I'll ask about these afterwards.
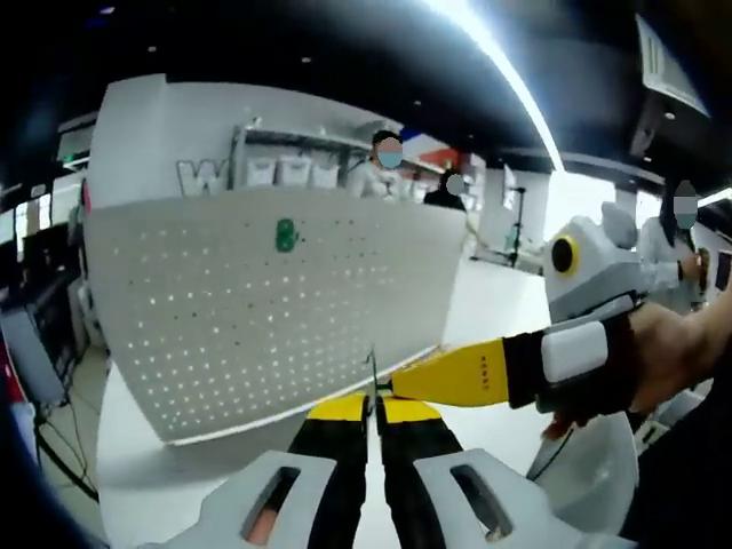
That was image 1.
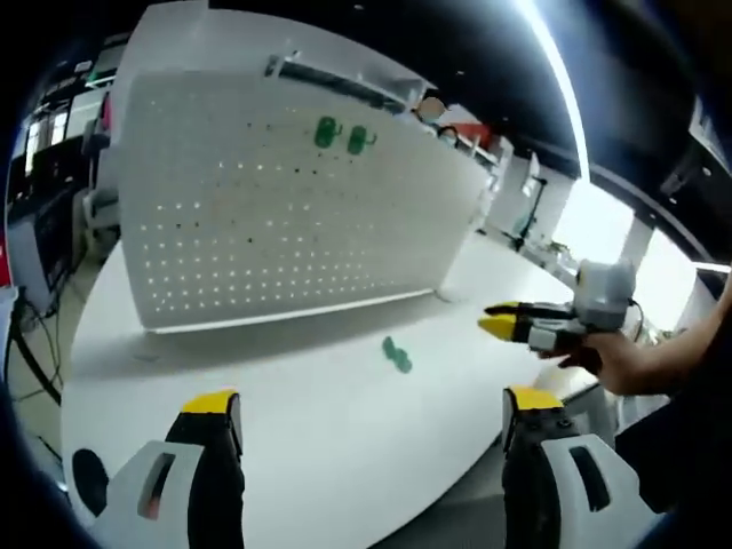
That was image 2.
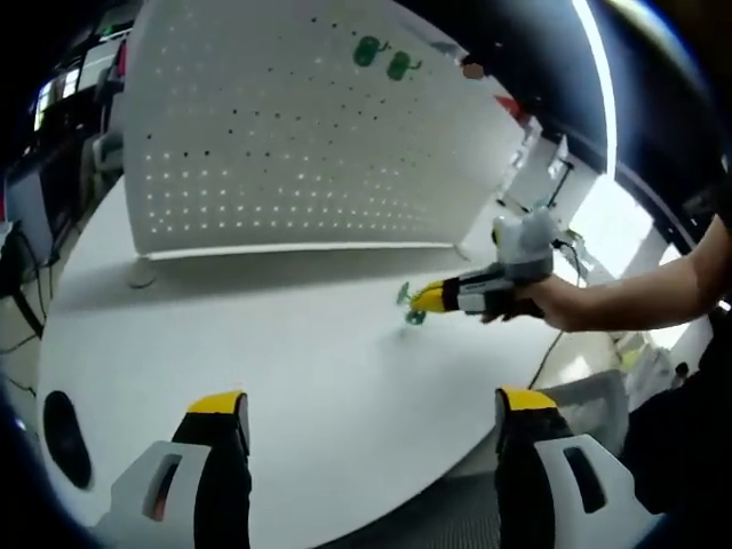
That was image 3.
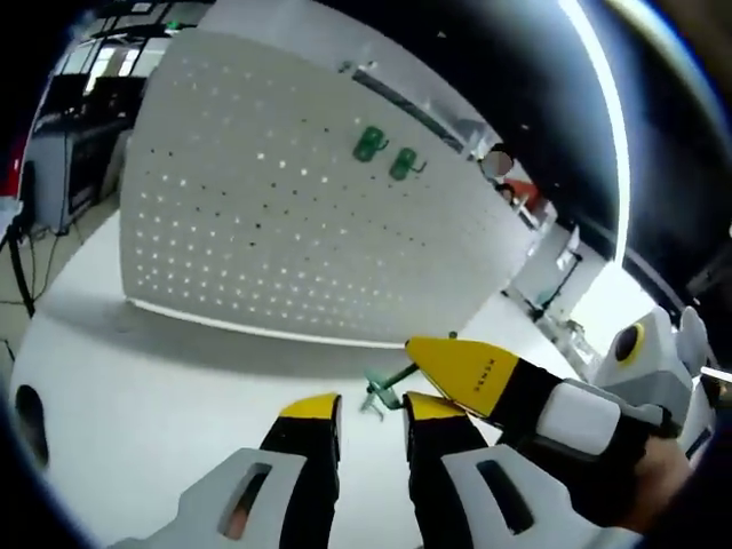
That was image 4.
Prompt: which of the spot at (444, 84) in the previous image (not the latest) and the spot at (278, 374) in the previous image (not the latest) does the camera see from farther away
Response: The spot at (444, 84) in the previous image (not the latest).

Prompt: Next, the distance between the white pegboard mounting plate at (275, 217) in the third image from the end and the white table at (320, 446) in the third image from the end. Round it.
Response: 30 cm.

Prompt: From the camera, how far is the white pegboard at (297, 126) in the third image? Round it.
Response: 24 cm.

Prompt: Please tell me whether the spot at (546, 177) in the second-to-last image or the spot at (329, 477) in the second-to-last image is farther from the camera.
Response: The spot at (546, 177) in the second-to-last image.

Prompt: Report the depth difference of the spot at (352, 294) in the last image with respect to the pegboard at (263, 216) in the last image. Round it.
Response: 12 cm.

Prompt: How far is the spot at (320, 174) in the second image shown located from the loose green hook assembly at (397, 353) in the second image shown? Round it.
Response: 32 cm.

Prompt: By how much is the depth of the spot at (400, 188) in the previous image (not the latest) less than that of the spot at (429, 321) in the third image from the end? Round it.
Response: 15 cm.

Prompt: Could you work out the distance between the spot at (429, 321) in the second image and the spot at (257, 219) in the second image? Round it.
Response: 42 cm.

